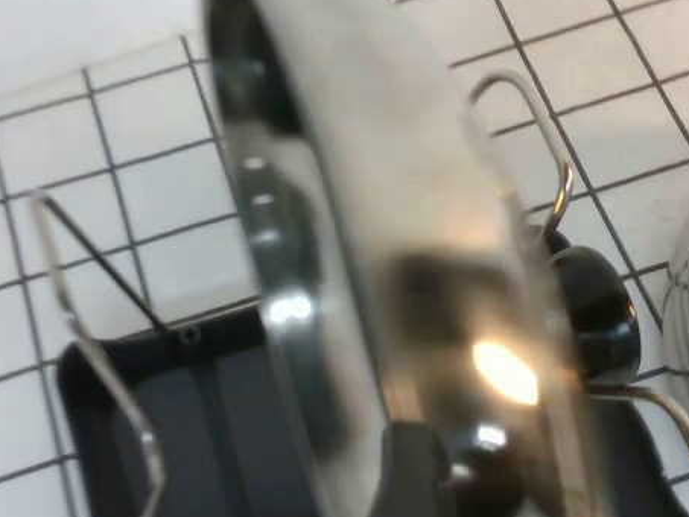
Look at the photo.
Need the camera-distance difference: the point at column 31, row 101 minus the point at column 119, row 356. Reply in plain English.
Close to 7.3 cm.
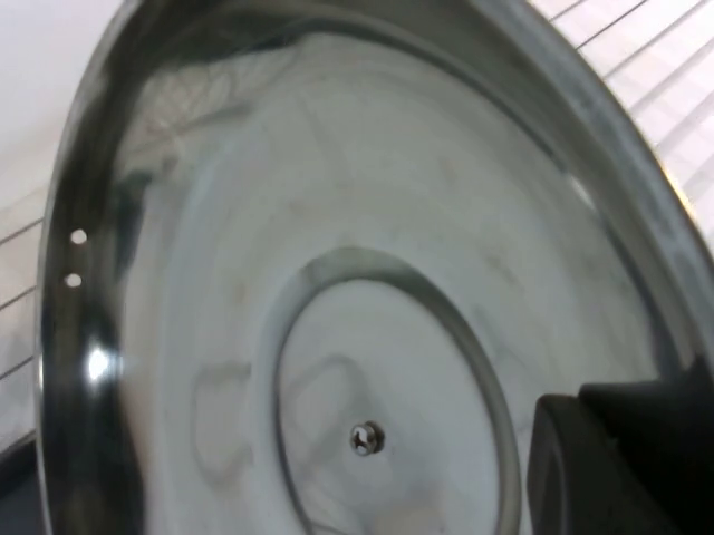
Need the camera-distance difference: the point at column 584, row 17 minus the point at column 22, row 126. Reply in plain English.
Close to 21.1 cm.
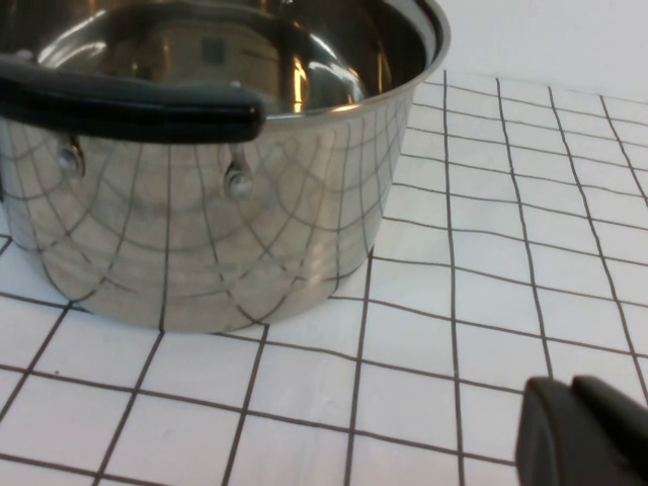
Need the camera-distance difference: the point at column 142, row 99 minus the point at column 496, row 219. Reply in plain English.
Close to -24.8 cm.
